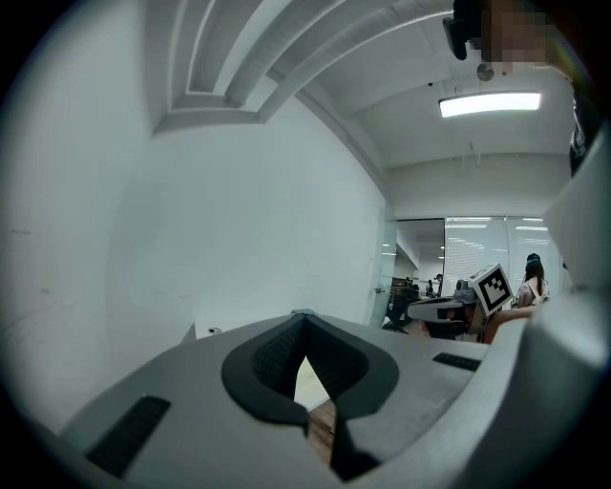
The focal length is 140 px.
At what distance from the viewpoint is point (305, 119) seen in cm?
104.3

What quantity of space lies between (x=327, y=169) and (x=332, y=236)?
0.63 m

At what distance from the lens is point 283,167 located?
93.0 centimetres

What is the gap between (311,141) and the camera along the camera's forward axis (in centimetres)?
110.6

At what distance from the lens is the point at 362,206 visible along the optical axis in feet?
5.66

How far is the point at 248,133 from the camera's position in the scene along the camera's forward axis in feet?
2.43

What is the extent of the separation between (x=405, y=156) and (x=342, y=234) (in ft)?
8.84

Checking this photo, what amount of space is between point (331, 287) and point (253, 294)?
771 millimetres

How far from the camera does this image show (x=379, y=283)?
2.05m

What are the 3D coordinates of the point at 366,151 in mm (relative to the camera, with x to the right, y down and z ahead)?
(1068, -1656, 2185)

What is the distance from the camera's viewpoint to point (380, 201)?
7.214 ft

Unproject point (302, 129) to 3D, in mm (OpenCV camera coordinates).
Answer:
(-30, -975, 1028)

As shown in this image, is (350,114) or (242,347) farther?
(350,114)

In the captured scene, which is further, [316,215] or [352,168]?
[352,168]

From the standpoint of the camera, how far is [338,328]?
0.09 m

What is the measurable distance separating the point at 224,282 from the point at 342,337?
0.80 m

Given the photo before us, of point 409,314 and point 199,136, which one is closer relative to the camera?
point 409,314

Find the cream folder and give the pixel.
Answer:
(310,382)
